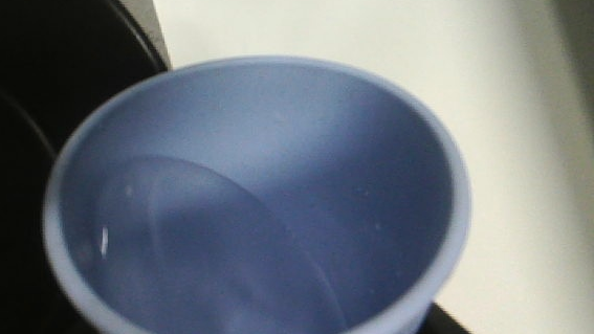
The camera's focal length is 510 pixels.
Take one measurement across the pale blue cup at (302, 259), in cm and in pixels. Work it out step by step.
Actual span ≈ 8.4 cm
Edge pixels: (50, 259), (457, 259)
Span in the image = 457 - 50 = 407 px
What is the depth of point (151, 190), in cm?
13.8
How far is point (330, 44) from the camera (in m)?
0.380
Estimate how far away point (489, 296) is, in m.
0.344
